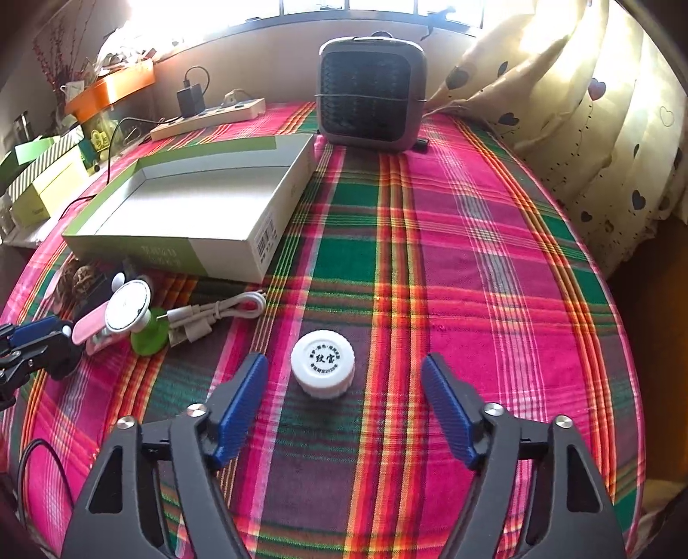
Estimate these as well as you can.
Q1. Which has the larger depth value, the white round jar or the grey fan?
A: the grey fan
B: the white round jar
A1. A

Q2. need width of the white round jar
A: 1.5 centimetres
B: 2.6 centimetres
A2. B

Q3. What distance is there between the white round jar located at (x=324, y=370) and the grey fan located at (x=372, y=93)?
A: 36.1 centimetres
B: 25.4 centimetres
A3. B

